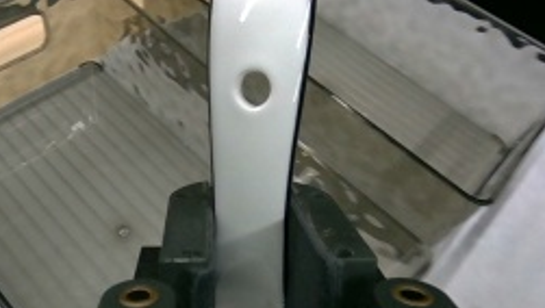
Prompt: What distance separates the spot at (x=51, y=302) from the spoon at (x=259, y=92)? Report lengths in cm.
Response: 20.9cm.

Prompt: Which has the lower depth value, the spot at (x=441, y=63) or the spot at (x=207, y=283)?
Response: The spot at (x=207, y=283).

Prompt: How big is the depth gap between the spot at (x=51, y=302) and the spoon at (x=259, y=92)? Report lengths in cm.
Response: 15.0cm.

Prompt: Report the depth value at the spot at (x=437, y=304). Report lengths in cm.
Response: 6.5cm.

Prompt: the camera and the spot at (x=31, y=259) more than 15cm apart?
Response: Yes.

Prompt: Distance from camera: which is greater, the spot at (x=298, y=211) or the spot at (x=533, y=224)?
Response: The spot at (x=533, y=224).

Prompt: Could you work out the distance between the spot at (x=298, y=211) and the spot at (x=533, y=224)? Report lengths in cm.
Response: 31.6cm.

